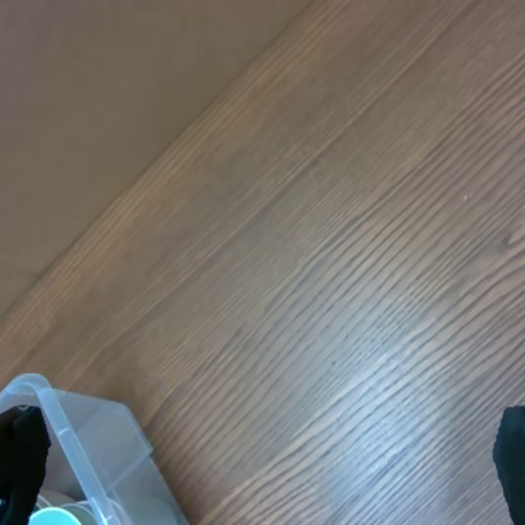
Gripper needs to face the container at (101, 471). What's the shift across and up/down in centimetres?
left by 13.3 cm, then down by 24.3 cm

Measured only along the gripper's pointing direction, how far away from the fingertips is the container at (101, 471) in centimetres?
approx. 20.3 cm

